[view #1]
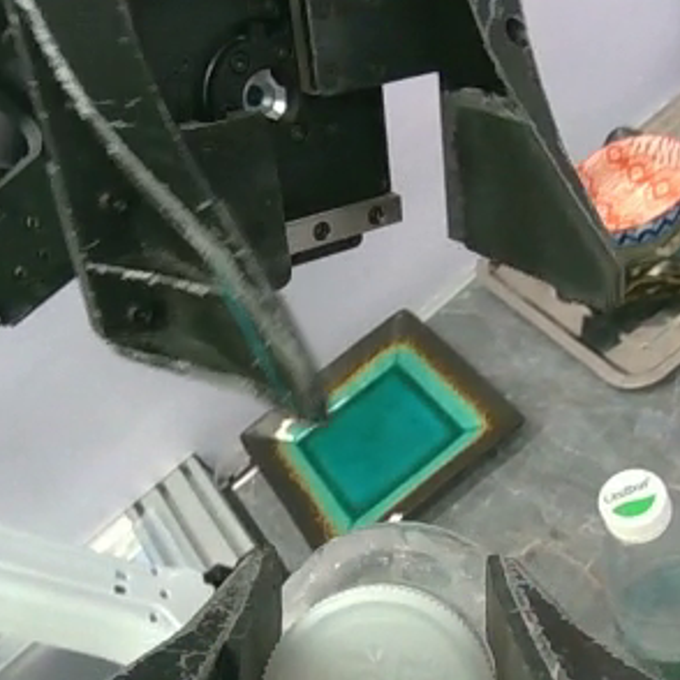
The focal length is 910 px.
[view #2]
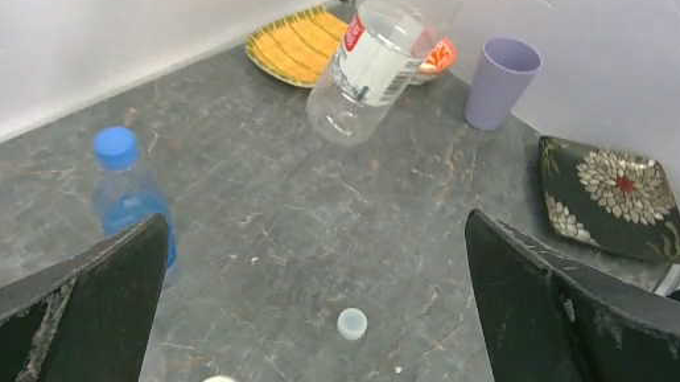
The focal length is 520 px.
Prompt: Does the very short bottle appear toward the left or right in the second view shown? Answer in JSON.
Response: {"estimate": "left"}

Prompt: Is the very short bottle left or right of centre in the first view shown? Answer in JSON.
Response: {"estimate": "right"}

